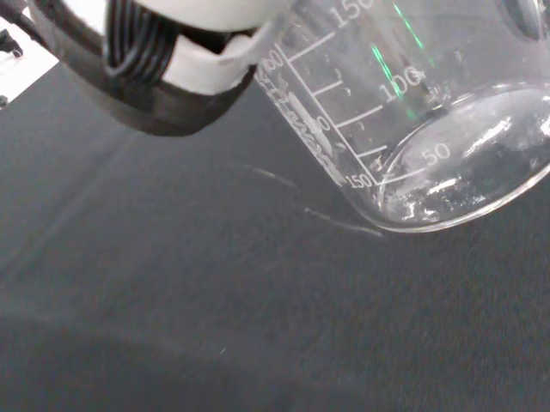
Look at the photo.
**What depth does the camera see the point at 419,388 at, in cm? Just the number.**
22.0

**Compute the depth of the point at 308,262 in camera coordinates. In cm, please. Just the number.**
29.1

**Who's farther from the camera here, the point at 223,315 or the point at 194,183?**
point at 194,183

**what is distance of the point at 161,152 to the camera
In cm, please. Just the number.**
43.0

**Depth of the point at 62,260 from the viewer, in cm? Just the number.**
36.7

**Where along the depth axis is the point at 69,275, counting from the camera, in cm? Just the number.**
35.2

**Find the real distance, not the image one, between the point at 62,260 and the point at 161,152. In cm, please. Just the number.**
11.7

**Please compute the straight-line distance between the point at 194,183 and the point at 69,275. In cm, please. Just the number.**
10.5

